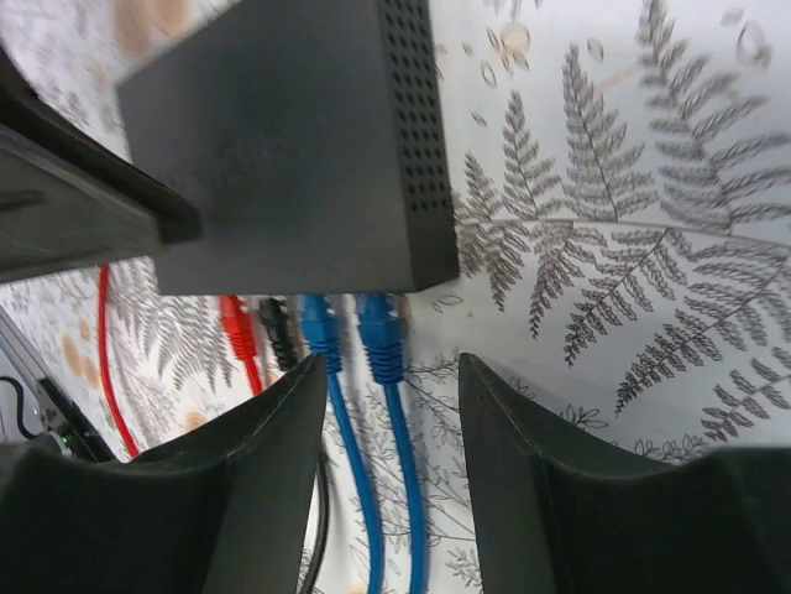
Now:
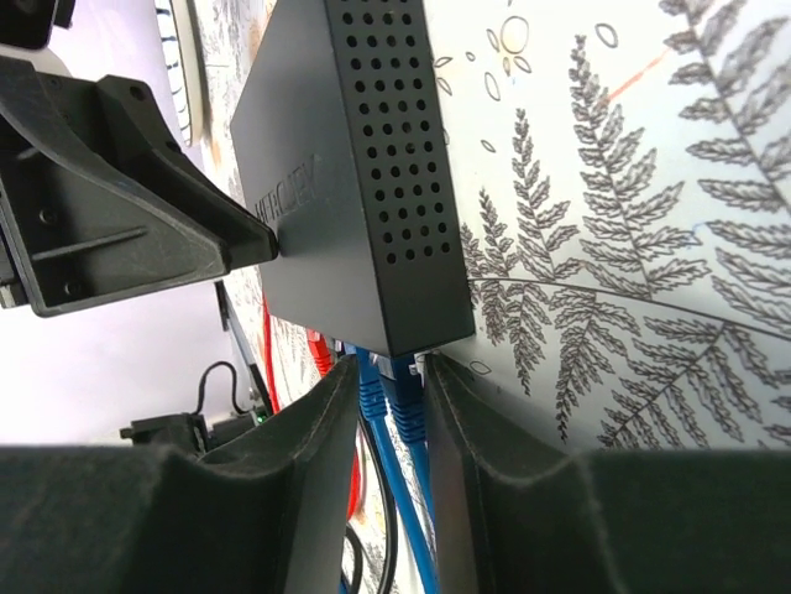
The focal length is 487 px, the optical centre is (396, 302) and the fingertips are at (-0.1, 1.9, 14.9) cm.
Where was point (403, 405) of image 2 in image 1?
[386, 346]
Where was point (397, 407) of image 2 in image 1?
[378, 350]
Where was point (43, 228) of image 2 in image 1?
out of view
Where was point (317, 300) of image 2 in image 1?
[264, 266]
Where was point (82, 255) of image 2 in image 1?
out of view
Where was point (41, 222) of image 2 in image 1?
out of view
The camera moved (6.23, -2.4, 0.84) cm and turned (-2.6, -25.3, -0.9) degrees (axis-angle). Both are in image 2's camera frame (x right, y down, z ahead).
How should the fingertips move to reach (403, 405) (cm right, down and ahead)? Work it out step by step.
Same point in image 1: (386, 346)
Lens distortion: small
With the camera's turn undone = (386, 346) rotated by (2.6, 25.3, 0.9) degrees = (613, 328)
Parallax in x = 613 - 403 = 210 px
Pixels from centre = 613 - 396 = 217 px
Depth = (focal length × move right - pixels from centre × move ahead) / parallax = (487 × 6.23 - 217 × 0.84) / 210 = (3034.01 - 182.28) / 210 = 2851.73 / 210 = 13.6 cm
Right of the camera = (x - centre x) × depth / focal length = (403 - 396) × 13.6 / 487 = 0.2 cm
Down from the camera = (y - centre y) × depth / focal length = (405 - 302) × 13.6 / 487 = 2.9 cm
From the fingertips = (right, down, depth) - fingertips = (0.2, 2.9, 13.6) - (-0.1, 1.9, 14.9) = (0.3, 1.0, -1.3) cm
Between the fingers? yes
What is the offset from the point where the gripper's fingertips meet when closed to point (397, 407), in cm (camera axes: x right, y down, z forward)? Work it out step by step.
Same point in image 1: (378, 350)
Lens distortion: small
With the camera's turn undone = (378, 350) rotated by (2.6, 25.3, 0.9) degrees = (604, 332)
Parallax in x = 604 - 397 = 207 px
Pixels from centre = 604 - 396 = 208 px
Depth = (focal length × move right - pixels from centre × move ahead) / parallax = (487 × 6.23 - 208 × 0.84) / 207 = (3034.01 - 174.72) / 207 = 2859.29 / 207 = 13.8 cm
Right of the camera = (x - centre x) × depth / focal length = (397 - 396) × 13.8 / 487 = 0.0 cm
Down from the camera = (y - centre y) × depth / focal length = (407 - 302) × 13.8 / 487 = 3.0 cm
From the fingertips = (right, down, depth) - fingertips = (0.0, 3.0, 13.8) - (-0.1, 1.9, 14.9) = (0.1, 1.1, -1.1) cm
Between the fingers? yes
